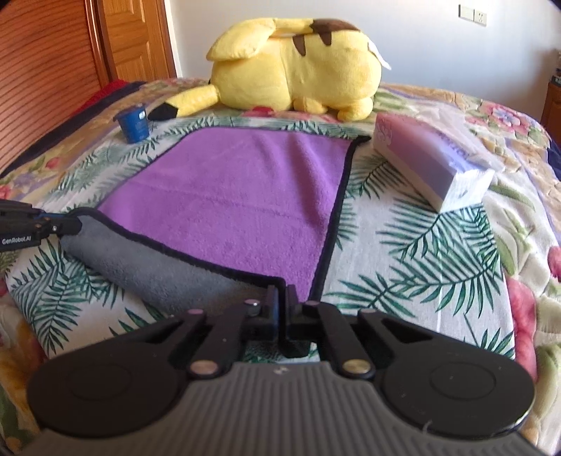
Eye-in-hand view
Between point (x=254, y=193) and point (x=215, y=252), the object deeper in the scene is point (x=254, y=193).
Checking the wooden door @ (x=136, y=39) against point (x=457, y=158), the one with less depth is point (x=457, y=158).
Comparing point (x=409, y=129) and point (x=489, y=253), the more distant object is point (x=409, y=129).
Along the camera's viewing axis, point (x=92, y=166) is 37.4 cm out.
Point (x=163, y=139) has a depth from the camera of 40.6 cm.
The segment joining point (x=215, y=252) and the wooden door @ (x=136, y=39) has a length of 169.9 cm.
